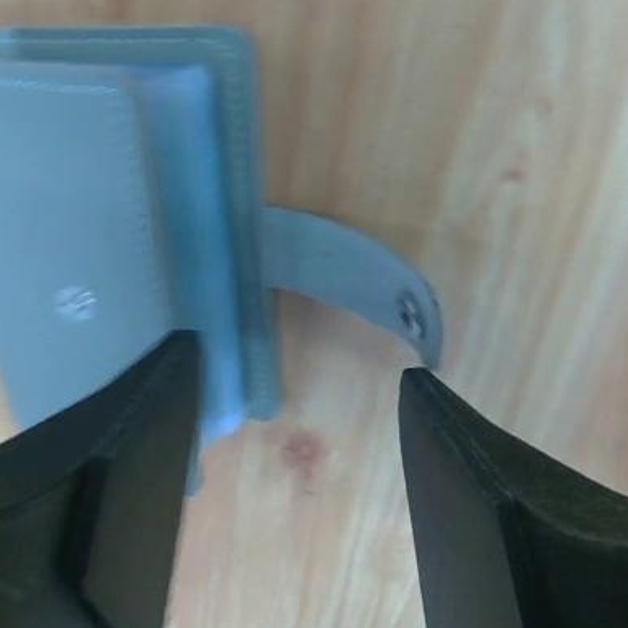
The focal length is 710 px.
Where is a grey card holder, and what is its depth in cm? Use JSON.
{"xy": [90, 128], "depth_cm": 12.9}
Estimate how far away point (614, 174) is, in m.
0.139
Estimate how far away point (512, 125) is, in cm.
14.1
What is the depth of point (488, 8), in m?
0.132
